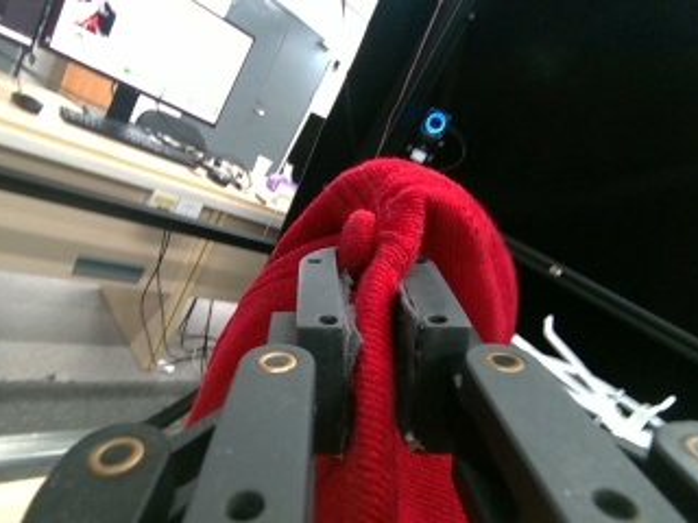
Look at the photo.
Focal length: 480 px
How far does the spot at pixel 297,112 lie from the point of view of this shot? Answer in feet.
approx. 18.3 feet
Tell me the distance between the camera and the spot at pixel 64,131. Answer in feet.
approx. 4.1 feet
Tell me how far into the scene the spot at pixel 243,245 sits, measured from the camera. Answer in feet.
approx. 4.3 feet
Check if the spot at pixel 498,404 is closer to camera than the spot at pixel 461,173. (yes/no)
yes
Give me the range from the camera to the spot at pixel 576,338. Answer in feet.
approx. 3.7 feet
